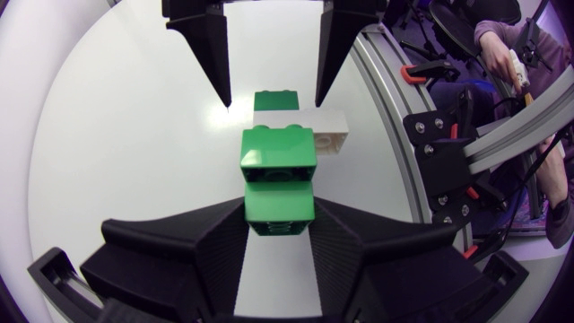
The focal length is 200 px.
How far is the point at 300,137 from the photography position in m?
0.091

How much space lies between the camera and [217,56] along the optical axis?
0.428ft

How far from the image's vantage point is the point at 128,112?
10.50 inches

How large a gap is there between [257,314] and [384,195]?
8.18 inches

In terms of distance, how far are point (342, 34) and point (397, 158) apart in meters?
0.189

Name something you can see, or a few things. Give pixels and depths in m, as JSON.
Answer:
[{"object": "green brick", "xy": [281, 194], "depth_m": 0.092}]

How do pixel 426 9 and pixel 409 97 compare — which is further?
pixel 426 9

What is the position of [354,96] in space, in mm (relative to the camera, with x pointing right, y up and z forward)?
(109, 70, 269)

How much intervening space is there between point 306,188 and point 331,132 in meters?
0.055

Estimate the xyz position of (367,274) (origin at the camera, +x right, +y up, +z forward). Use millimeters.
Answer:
(20, -28, 35)

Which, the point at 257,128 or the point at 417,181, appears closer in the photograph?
the point at 257,128

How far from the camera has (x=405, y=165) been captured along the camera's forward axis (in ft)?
0.712

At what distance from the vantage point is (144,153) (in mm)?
242

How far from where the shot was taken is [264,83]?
0.904 ft

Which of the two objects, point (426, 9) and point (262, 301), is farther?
point (426, 9)

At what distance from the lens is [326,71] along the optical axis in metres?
0.131

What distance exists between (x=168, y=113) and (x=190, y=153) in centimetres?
7.7

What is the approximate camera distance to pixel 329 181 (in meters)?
0.228
